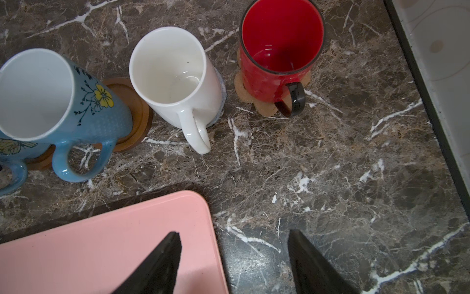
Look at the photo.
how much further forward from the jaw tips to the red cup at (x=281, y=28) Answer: Approximately 7.3 in.
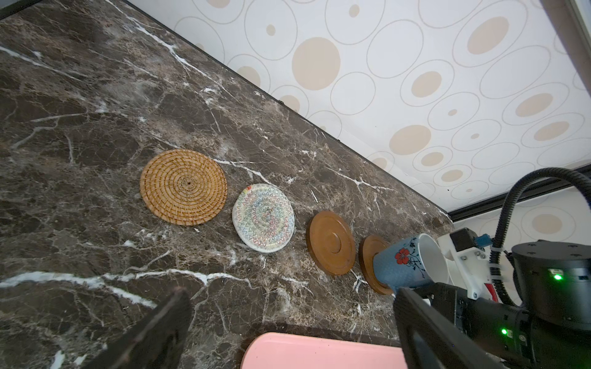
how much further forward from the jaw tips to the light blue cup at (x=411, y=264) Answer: Approximately 7.2 in.
